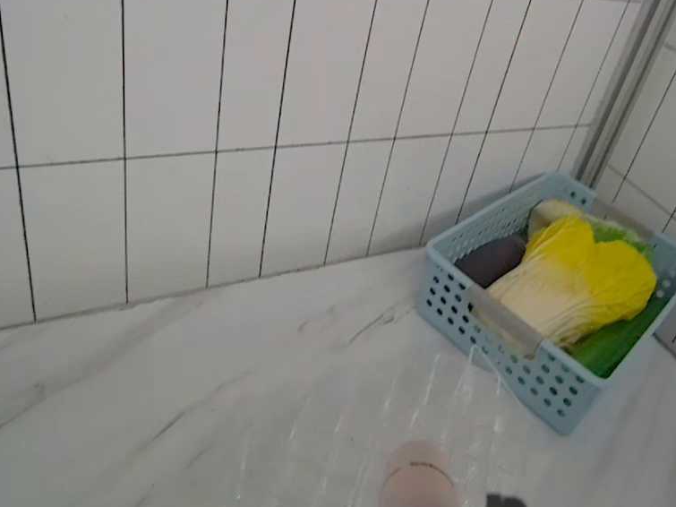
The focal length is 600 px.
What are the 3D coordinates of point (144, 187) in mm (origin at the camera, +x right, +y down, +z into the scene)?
(-166, -56, 542)

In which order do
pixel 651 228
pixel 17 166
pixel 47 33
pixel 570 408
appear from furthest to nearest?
pixel 651 228
pixel 570 408
pixel 17 166
pixel 47 33

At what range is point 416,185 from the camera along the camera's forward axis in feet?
2.298

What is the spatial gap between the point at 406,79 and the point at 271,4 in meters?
0.169

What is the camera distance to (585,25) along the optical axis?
2.188 ft

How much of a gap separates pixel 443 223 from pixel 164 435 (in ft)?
1.383

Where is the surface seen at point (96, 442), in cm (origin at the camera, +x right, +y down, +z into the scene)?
(-17.5, 12.8, 47.4)

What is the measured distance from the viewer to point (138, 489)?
454 millimetres

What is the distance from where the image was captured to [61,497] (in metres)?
0.441

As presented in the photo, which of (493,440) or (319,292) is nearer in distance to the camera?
(493,440)

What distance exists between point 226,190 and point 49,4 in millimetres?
216

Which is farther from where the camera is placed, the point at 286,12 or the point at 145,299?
the point at 145,299

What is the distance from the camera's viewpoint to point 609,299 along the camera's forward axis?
0.611 meters

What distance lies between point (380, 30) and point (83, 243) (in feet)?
1.056

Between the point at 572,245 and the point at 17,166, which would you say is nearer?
the point at 17,166

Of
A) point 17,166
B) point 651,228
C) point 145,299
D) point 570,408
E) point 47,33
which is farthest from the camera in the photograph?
point 651,228

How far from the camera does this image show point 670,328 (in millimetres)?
750

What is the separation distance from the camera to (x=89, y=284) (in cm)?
57.2

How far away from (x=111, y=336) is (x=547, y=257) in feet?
1.423

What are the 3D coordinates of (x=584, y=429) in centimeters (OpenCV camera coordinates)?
(23.4, 15.3, 56.6)

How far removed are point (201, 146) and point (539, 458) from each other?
395mm

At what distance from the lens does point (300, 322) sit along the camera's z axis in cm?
59.9

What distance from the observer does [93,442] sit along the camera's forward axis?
1.554 ft
